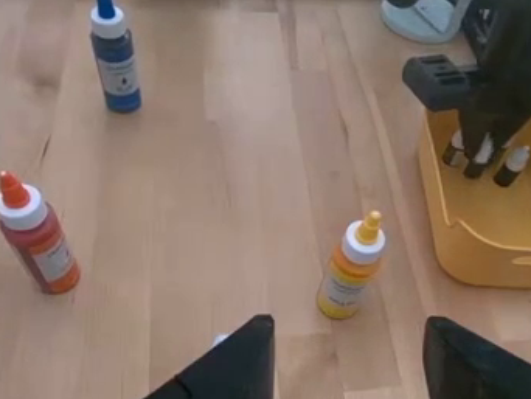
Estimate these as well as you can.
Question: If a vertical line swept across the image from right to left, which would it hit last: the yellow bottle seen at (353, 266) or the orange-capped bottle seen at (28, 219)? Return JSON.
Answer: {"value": "the orange-capped bottle"}

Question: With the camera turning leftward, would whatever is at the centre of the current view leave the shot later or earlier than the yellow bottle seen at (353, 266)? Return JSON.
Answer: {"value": "later"}

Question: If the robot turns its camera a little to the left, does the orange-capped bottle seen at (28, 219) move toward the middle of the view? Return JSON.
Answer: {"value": "yes"}

